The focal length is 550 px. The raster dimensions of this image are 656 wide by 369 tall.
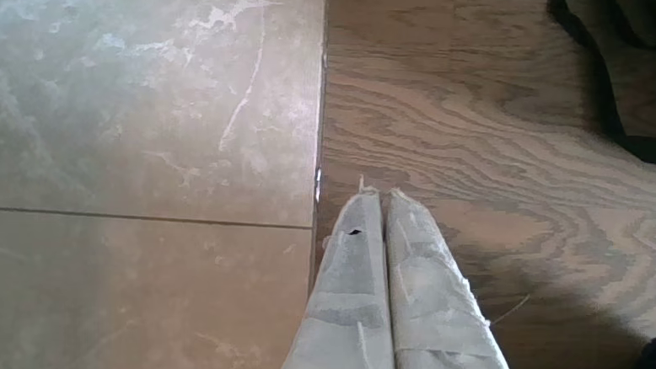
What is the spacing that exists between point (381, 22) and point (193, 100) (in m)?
0.208

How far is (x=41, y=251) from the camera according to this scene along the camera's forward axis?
56.7 cm

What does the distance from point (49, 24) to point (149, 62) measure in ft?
0.366

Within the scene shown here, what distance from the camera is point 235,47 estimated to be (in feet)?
1.862

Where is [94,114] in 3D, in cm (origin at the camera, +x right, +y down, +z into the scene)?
(-24.0, -7.2, 56.9)

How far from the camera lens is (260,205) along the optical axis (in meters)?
0.562

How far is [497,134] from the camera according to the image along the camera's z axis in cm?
55.7

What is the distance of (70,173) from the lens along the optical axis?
568mm

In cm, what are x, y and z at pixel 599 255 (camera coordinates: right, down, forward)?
(28.6, 7.4, 55.0)

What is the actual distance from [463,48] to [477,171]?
0.412 feet

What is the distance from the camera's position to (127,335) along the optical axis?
56.1 cm

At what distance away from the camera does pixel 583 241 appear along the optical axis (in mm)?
551

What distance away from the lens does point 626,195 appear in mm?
550

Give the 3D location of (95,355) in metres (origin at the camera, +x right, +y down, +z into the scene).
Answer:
(-0.246, 0.183, 0.562)

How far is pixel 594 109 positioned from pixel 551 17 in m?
0.103

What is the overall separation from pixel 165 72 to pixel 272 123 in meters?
0.122

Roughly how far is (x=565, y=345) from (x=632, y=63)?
29.7 cm

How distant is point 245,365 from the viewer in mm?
556
